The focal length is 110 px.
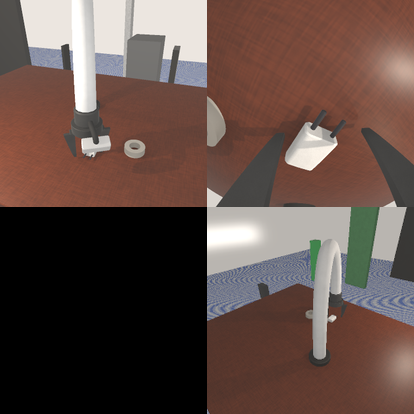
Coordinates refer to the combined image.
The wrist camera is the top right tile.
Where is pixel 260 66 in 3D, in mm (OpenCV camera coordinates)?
(-38, -28, 77)

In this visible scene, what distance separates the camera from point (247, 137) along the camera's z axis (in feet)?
0.347

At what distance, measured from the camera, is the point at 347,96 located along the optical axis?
88mm

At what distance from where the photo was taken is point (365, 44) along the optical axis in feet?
0.231

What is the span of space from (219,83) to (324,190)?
0.224 metres

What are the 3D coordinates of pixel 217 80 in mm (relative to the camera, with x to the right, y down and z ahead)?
(-88, -21, 79)

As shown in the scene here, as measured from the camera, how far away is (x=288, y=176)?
137mm

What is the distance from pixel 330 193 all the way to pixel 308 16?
0.265 metres

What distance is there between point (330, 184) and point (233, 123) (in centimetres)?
16.7

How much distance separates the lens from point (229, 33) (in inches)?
2.50

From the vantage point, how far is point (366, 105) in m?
0.092

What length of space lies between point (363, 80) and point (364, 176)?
162mm

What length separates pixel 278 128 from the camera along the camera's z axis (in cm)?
10.0

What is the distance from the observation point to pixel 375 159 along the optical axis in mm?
126

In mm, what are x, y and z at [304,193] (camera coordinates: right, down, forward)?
(-12, 172, 167)

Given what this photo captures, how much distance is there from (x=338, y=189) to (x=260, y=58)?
0.229 metres

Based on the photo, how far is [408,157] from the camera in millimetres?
138

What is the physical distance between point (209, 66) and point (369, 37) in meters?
0.143
